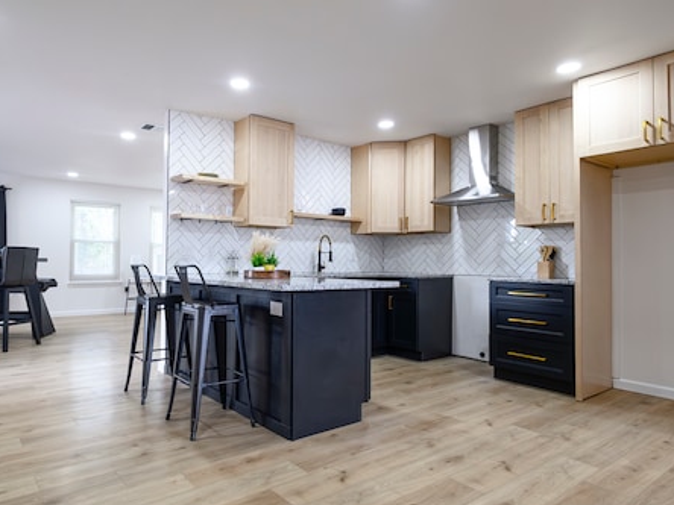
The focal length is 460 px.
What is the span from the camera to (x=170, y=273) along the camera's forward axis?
4.03 meters

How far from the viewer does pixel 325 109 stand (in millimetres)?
4419

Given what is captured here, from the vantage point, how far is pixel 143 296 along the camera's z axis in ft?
11.3

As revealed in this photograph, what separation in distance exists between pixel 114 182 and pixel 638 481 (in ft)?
27.9

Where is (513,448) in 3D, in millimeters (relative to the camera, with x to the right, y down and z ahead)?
(992, 1117, 2752)

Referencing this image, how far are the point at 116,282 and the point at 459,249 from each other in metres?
6.56

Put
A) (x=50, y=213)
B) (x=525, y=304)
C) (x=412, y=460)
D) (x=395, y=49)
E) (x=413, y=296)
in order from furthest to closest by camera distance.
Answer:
(x=50, y=213)
(x=413, y=296)
(x=525, y=304)
(x=395, y=49)
(x=412, y=460)

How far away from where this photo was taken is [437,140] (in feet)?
17.6

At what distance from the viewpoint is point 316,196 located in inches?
215

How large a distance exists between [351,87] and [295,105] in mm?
642

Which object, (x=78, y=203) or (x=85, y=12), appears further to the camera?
(x=78, y=203)

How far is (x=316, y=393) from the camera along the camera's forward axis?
112 inches

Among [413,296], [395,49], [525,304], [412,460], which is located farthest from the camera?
[413,296]

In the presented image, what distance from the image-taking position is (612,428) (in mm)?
3161

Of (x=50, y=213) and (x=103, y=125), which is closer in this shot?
(x=103, y=125)

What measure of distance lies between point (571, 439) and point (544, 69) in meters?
2.58

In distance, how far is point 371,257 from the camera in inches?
240

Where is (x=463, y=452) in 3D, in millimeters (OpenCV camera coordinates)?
(689, 1112, 2647)

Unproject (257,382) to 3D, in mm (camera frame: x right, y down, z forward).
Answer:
(-535, 862, 2993)

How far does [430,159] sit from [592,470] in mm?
3570

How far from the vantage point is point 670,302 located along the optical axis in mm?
3969

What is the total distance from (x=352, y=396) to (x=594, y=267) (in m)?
2.29

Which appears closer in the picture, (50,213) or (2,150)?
(2,150)
